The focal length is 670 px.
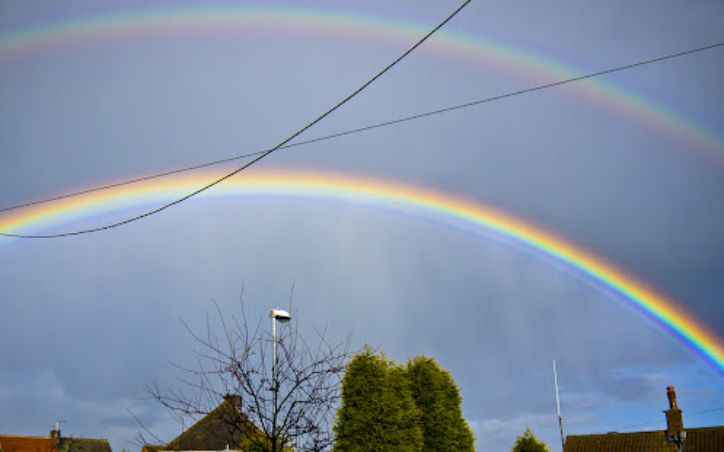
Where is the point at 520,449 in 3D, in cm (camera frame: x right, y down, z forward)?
(1213, 1723, 5136)

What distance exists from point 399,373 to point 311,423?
80.5ft

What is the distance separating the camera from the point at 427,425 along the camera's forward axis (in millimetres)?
37683

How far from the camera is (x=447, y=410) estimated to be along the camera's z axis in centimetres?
3854

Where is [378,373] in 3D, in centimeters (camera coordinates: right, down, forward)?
(77, 722, 3227)

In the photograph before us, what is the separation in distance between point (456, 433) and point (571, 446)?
673cm

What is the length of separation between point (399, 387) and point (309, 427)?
80.3 ft

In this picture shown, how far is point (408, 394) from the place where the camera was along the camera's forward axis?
34224 millimetres

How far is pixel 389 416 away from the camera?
31394 mm

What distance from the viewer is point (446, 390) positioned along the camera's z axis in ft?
130

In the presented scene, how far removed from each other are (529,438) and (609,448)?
17910 mm

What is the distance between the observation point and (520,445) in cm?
5100

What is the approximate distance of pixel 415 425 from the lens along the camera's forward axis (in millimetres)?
33712

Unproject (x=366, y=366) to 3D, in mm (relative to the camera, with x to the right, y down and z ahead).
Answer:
(206, 6857, 32231)

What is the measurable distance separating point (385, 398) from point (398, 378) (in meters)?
2.31

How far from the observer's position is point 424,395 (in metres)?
38.5

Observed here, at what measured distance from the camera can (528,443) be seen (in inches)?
1999
